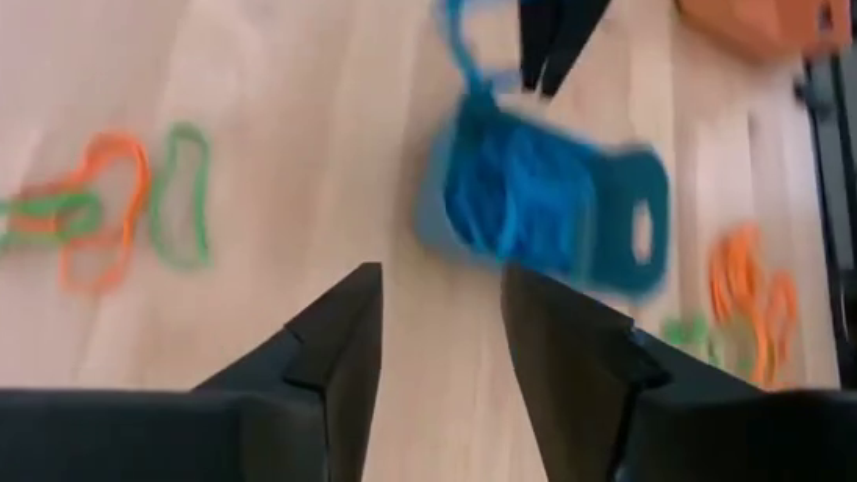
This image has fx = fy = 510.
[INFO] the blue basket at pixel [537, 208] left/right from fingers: Right: 7.2cm
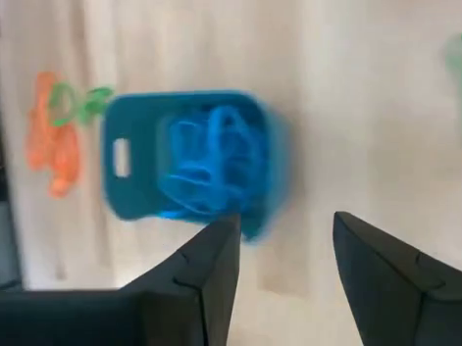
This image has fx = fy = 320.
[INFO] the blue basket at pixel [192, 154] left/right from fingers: Left: 6.3cm
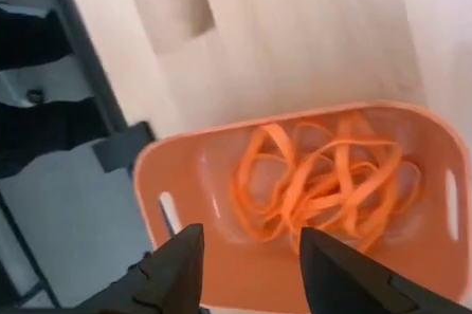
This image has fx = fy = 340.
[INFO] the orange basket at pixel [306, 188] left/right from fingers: Right: 3.8cm
